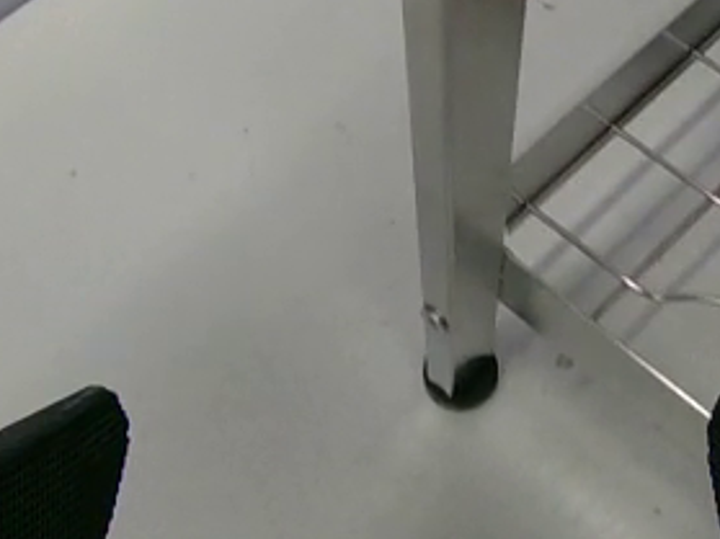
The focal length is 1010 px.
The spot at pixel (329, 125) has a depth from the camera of 36 centimetres.
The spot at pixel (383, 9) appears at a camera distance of 39 centimetres.
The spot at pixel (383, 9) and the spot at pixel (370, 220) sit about 9 centimetres from each other.
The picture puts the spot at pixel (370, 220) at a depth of 35 centimetres.
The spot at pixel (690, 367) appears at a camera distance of 31 centimetres.
